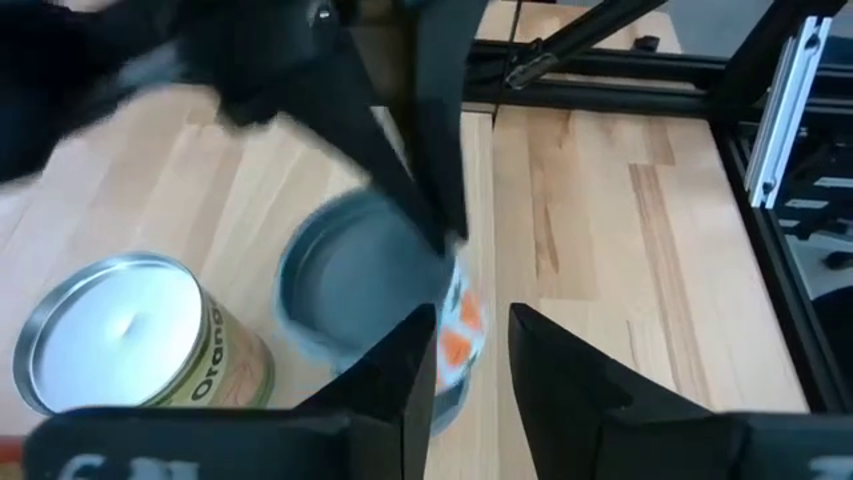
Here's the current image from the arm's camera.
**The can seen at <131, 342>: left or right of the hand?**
left

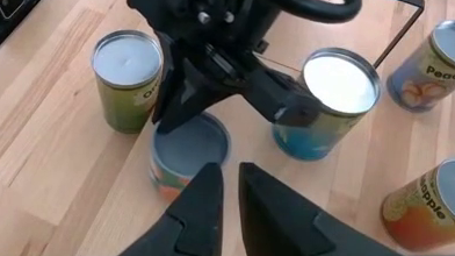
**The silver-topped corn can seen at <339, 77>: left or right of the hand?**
right

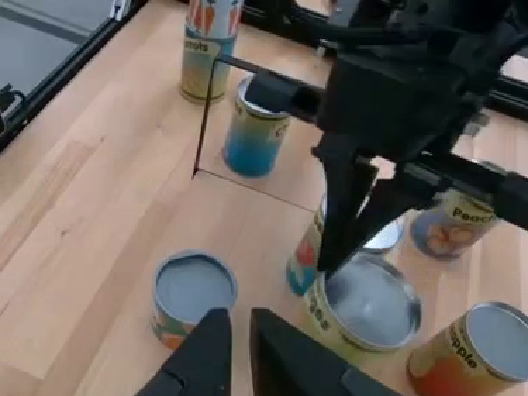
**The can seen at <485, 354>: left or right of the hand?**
right

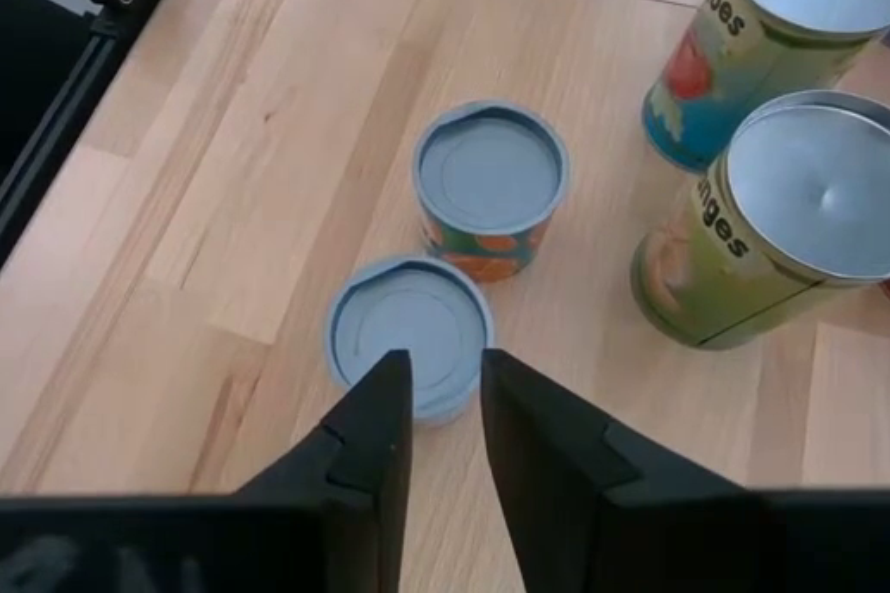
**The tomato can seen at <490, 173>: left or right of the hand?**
right

